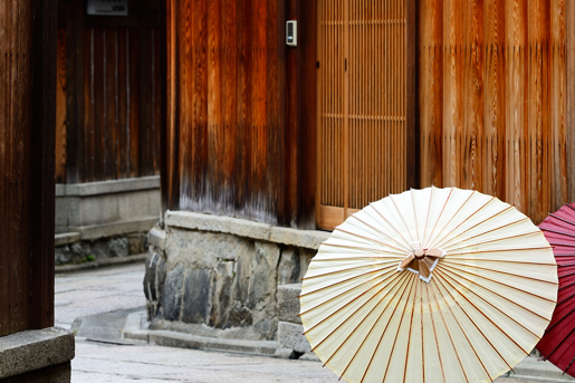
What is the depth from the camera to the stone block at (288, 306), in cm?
1121.1
